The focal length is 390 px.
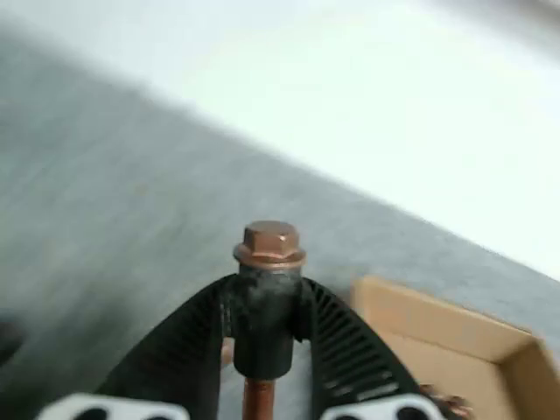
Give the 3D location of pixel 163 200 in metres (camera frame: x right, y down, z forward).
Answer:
(-0.099, -0.008, 0.308)

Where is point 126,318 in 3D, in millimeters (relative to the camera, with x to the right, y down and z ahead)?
(-92, 60, 222)

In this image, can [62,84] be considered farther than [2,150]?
Yes

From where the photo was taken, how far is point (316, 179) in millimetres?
425

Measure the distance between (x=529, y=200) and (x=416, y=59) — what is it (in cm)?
19.2

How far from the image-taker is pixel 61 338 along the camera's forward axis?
0.20 metres

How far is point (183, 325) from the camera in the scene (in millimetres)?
96

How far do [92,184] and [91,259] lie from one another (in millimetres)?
74

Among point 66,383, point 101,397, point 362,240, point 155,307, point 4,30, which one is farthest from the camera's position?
point 4,30

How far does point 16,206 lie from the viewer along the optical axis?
25.1 centimetres

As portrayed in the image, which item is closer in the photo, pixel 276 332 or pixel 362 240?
pixel 276 332

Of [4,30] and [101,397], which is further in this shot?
[4,30]

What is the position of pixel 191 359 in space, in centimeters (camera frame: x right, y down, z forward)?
(-2.2, 3.2, 8.7)

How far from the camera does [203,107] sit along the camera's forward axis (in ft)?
1.48

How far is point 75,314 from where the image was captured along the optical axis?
0.21 m

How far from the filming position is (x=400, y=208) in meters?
0.45

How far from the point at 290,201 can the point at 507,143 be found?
0.737ft

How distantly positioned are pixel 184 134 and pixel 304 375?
0.26 metres

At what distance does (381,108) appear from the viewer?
0.41 metres

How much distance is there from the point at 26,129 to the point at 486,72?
1.303ft

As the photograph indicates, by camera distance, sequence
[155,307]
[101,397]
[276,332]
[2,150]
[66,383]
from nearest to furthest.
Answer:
[101,397] → [276,332] → [66,383] → [155,307] → [2,150]

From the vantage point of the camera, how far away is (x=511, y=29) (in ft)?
1.14

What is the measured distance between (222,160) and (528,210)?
0.33 metres
